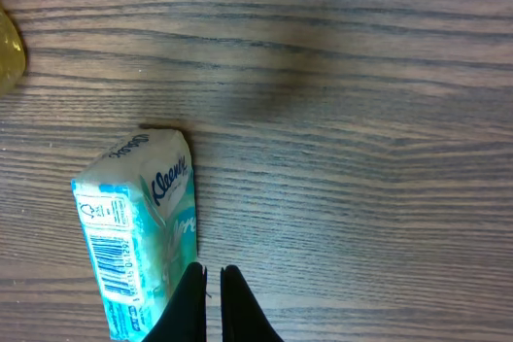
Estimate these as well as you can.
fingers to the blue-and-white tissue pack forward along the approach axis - 1.0 cm
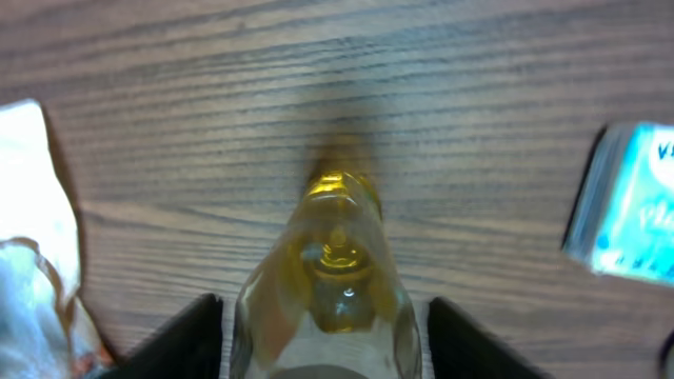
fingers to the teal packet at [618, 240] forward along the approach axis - 6.9 cm
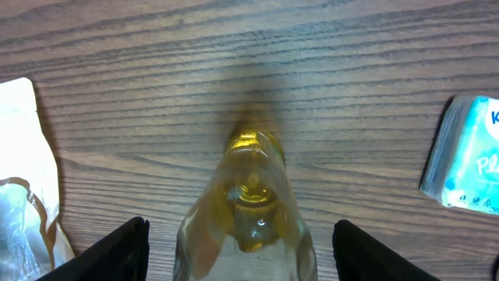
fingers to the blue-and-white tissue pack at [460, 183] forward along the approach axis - 6.7 cm
